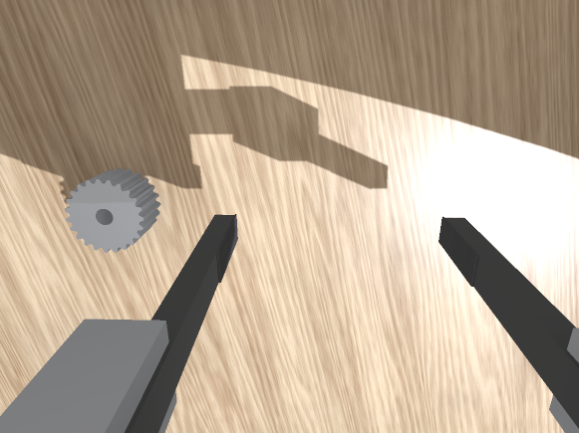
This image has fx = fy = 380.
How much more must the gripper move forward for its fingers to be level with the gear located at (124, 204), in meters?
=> about 0.015 m
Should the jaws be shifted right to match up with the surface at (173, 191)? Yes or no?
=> no
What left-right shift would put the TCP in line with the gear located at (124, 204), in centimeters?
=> left 9.6 cm
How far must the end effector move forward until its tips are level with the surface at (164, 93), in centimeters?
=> about 4.0 cm
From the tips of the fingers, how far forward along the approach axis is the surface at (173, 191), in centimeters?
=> about 3.8 cm
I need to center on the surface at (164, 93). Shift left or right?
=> left
